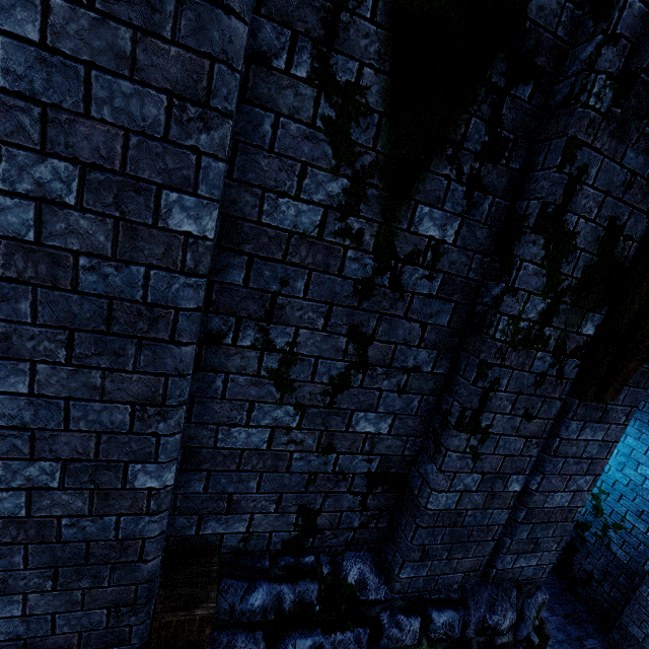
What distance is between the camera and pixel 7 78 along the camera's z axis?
123 cm

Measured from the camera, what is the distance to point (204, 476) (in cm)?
231

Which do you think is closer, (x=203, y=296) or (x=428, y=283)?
(x=203, y=296)

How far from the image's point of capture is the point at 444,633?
2.89 metres

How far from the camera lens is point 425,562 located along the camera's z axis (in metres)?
2.81

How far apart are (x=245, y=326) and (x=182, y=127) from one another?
3.58ft

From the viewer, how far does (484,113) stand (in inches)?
80.6

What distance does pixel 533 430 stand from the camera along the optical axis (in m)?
2.66

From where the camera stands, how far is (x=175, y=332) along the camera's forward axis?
1.68 metres

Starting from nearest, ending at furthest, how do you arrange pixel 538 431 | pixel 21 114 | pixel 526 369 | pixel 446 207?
1. pixel 21 114
2. pixel 446 207
3. pixel 526 369
4. pixel 538 431

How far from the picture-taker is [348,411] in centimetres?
247

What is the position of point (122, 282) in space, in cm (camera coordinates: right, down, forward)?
(-96, -20, 154)

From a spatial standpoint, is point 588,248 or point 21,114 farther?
point 588,248

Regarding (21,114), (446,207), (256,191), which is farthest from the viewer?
(446,207)

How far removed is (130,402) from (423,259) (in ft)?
6.53

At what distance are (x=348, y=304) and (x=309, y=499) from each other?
64.5 inches

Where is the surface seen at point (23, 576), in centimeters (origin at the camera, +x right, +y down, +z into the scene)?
(-173, 145, 187)

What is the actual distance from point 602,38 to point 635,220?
45.4 inches

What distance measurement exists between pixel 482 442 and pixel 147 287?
8.40 ft

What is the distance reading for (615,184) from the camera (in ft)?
6.97

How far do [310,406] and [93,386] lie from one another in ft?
4.33

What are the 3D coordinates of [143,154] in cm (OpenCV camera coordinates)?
(-79, -74, 141)

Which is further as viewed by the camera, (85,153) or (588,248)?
(588,248)
